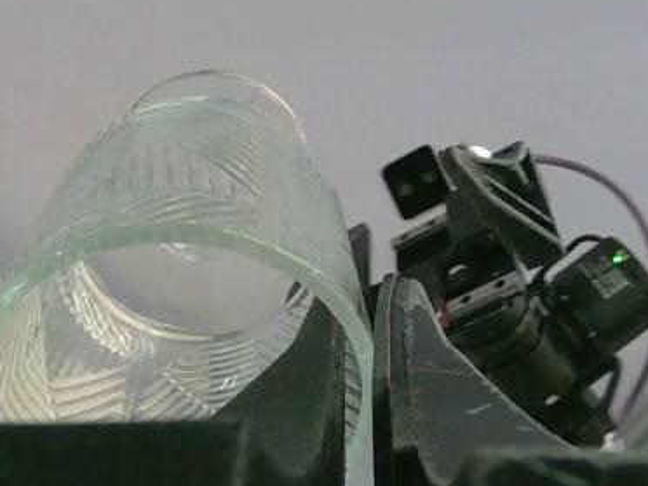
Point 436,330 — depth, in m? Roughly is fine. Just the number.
0.12

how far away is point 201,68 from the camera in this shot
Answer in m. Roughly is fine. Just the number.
0.81

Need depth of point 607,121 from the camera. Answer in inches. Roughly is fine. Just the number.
29

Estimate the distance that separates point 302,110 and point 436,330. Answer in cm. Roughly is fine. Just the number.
70

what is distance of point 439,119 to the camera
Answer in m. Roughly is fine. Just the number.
0.77

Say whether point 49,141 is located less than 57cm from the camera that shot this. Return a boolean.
false

